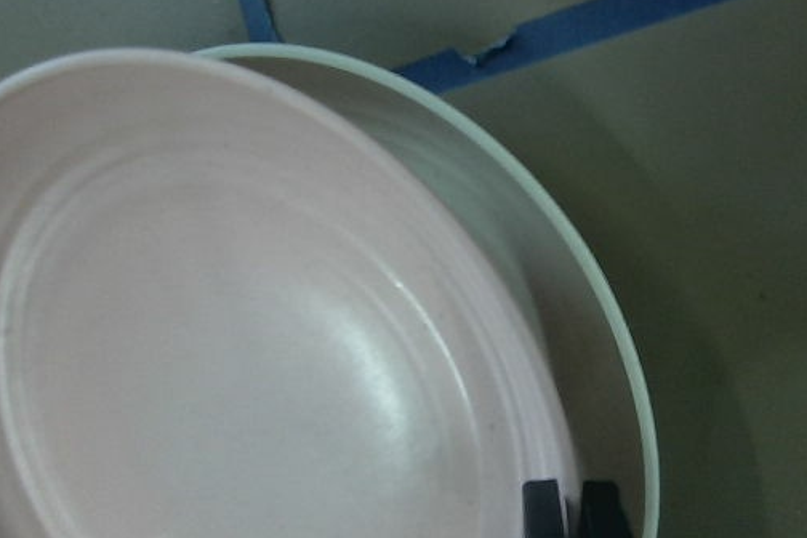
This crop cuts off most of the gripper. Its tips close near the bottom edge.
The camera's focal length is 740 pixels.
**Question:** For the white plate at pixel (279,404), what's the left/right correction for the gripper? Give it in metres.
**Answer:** left 0.072

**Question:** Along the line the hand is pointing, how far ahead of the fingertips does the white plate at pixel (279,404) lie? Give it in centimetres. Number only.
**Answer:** 3.3

